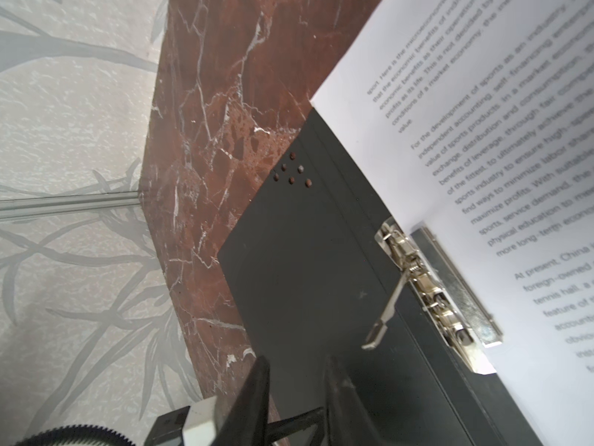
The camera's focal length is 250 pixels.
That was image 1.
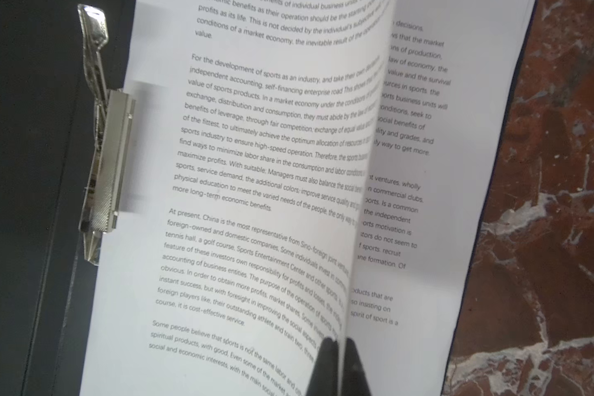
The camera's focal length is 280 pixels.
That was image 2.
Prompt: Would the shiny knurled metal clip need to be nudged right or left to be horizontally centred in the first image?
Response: left

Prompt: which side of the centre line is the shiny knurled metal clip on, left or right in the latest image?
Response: left

